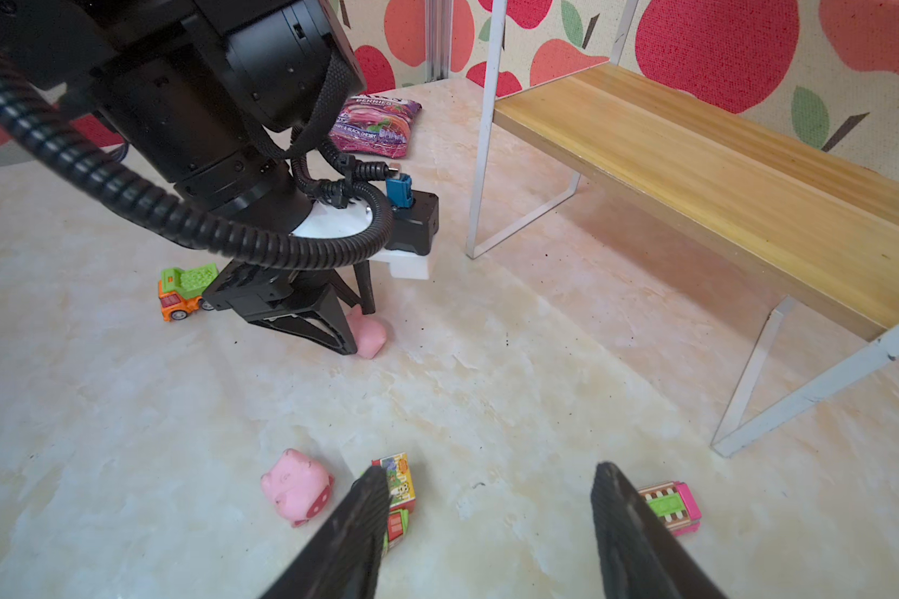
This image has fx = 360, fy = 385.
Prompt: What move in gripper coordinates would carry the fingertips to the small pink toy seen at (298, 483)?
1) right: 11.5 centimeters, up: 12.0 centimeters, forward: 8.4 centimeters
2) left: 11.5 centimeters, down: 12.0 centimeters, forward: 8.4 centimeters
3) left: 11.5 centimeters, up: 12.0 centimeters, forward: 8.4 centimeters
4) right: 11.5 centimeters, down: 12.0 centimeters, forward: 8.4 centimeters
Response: 2

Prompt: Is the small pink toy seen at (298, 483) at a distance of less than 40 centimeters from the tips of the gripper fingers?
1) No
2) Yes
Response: 2

